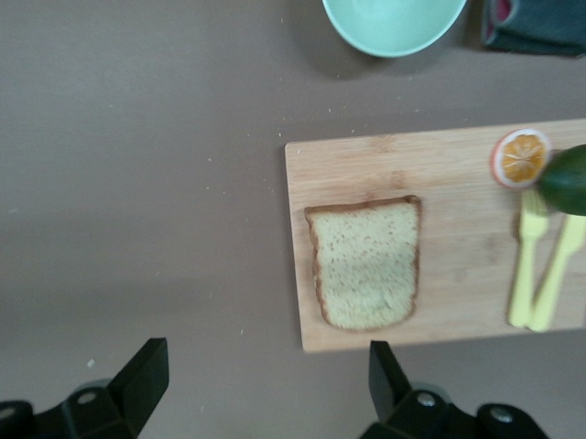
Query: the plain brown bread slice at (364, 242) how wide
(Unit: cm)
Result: 11.1 centimetres
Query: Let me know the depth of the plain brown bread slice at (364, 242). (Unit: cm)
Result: 36.5 centimetres
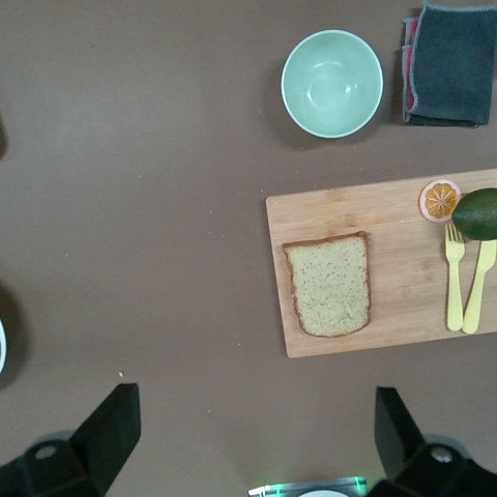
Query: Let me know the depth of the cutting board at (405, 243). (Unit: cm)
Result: 55.5 centimetres
